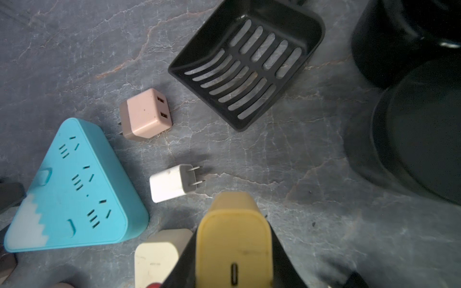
> What's the grasp width for the white plug at pixel [173, 182]? Report lengths in centimetres.
2.6 cm
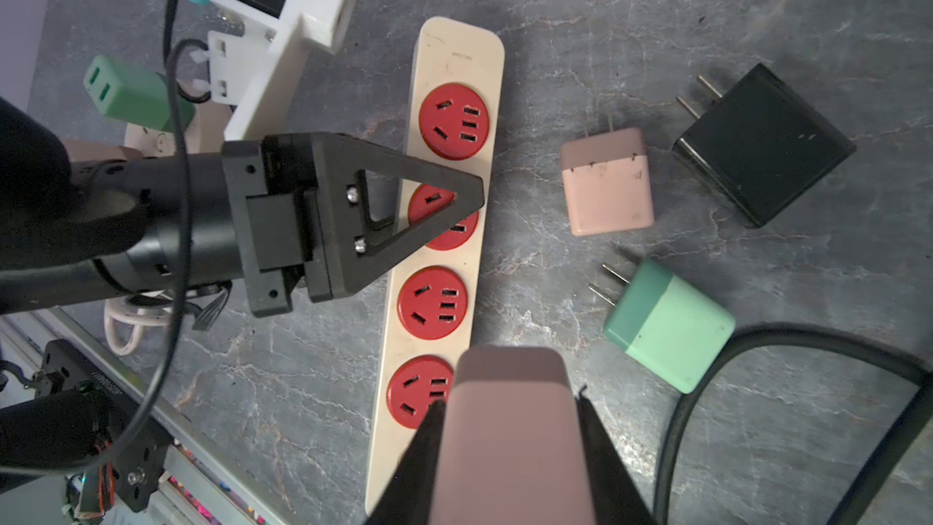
> What's the grasp width for the red socket at pixel [452, 117]? Report lengths in centimetres.
3.5 cm
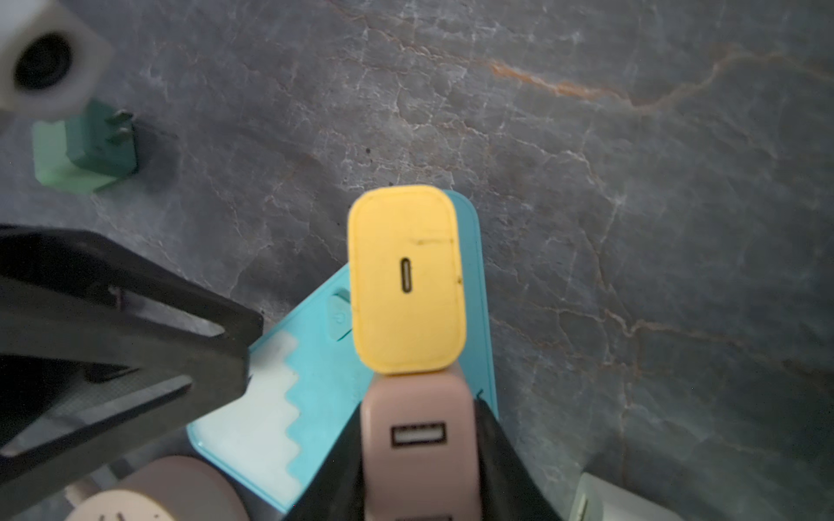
> What's the grasp width for the yellow plug at pixel [404, 246]? Report lengths in centimetres.
2.7 cm
